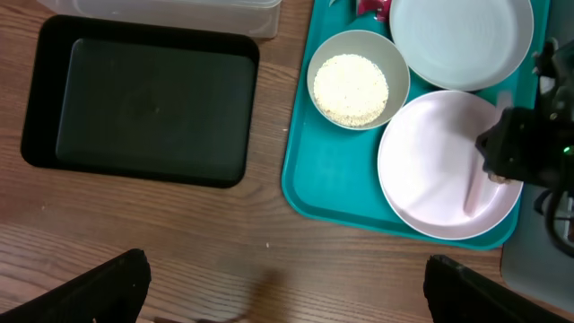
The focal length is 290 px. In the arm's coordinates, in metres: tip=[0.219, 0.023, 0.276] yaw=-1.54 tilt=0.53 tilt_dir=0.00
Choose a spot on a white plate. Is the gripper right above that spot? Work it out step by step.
White plate: at (429, 156)
Spot straight below the gripper: (282, 203)
Gap right in the picture: about 0.190 m
Gap up in the picture: about 0.063 m
Picture right, in the arm's axes = (cos(yaw), sin(yaw)) = (cos(-1.54), sin(-1.54)) = (0.031, -1.000)
Picture up, in the arm's axes = (-sin(yaw), cos(yaw)) = (1.000, 0.031)
Move = gap right * picture right + gap up * picture up = 0.190 * (0.031, -1.000) + 0.063 * (1.000, 0.031) = (0.069, -0.188) m
New position = tip + move = (0.219, 0.023) + (0.069, -0.188) = (0.288, -0.165) m
Distance to move = sqrt(0.069^2 + (-0.188)^2) = 0.200 m
Lined up (within 0.02 m)? 0.200 >= 0.02, so no
